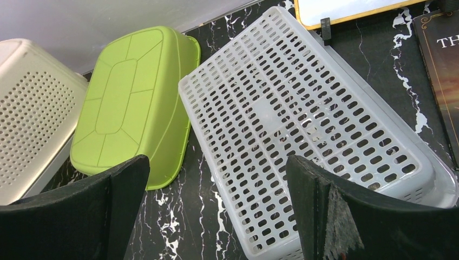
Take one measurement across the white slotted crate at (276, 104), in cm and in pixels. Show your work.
Actual size ≈ 24.8 cm
Edges: (211, 168), (380, 99)
Size in the image = √((380 − 211)² + (168 − 99)²) = 183 px
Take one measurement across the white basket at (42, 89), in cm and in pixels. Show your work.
Actual size ≈ 31.5 cm
Edges: (43, 50), (43, 187)
Size in the image = 187 − 50 = 137 px
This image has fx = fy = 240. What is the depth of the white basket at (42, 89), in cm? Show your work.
Depth = focal length × actual size / size in the image = 240 × 31.5 / 137 = 55.2 cm
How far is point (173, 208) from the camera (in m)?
0.426
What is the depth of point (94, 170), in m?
0.435
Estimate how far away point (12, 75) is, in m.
0.468
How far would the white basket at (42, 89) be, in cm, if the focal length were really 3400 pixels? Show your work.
Depth = focal length × actual size / size in the image = 3400 × 31.5 / 137 = 781.8 cm
